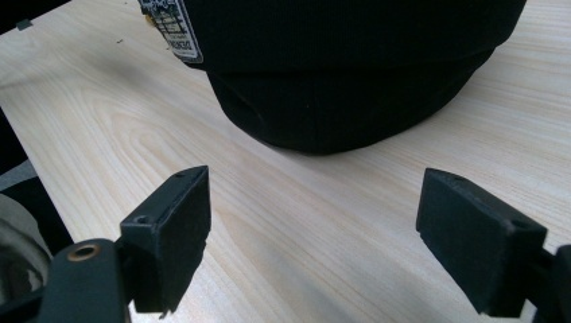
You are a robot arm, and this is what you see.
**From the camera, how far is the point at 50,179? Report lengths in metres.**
0.212 metres

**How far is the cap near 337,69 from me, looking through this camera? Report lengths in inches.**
4.6 inches

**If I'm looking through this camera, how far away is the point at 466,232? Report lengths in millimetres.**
74 millimetres

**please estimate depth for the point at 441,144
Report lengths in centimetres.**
15.3 centimetres

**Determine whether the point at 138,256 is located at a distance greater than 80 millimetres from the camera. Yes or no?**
no

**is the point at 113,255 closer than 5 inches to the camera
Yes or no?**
yes

